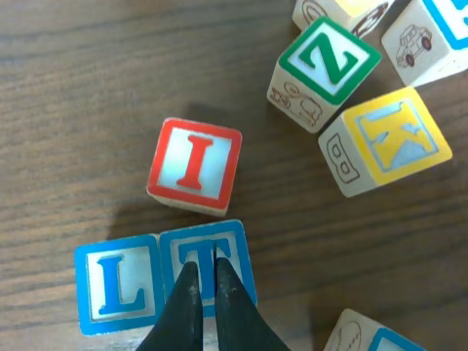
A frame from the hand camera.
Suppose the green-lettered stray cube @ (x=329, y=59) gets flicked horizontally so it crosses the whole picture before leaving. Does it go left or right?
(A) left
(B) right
A
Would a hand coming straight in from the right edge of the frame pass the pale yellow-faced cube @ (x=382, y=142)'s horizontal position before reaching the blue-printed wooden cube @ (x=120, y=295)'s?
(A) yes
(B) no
A
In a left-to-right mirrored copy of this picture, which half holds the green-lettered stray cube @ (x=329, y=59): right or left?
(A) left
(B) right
A
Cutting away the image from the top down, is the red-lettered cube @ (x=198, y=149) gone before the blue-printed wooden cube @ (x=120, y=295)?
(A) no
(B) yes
B
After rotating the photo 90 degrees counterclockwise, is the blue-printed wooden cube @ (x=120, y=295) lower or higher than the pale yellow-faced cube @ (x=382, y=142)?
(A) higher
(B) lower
B
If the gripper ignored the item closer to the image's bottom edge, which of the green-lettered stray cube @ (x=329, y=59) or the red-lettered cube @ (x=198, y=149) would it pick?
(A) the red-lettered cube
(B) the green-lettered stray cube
B
